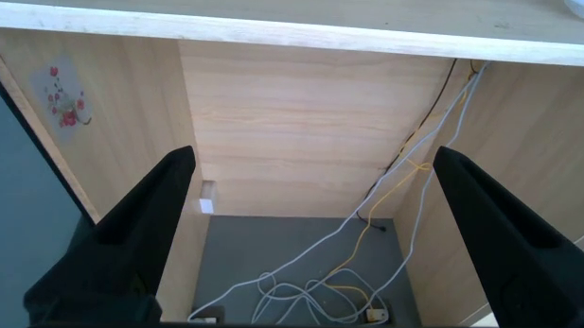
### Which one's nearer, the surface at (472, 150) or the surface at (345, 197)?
Looks like the surface at (472, 150).

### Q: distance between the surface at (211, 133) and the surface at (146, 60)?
approx 376 mm

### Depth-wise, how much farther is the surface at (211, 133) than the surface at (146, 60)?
362 mm.

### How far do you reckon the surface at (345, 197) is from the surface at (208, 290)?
The distance is about 569 mm.

